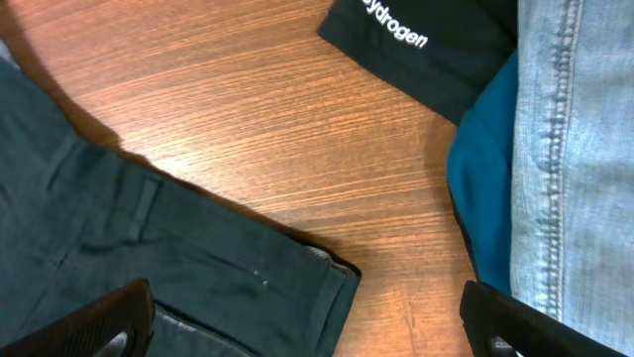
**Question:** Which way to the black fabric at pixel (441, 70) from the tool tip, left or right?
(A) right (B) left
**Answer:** (A) right

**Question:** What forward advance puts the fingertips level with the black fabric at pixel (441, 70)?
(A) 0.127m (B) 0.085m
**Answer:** (A) 0.127m

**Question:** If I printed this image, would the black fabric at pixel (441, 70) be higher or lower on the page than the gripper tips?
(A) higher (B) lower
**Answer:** (A) higher

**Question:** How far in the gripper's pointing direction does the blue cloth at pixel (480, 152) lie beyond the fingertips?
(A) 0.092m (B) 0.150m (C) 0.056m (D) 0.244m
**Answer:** (A) 0.092m

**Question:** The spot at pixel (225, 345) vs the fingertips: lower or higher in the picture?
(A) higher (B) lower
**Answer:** (B) lower

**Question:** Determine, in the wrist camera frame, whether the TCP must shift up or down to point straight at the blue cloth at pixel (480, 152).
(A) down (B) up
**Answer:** (B) up

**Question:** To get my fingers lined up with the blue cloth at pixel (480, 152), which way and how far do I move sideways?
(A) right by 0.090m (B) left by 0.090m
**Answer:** (A) right by 0.090m

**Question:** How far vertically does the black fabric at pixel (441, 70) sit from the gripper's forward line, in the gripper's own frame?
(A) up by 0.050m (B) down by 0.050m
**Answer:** (A) up by 0.050m

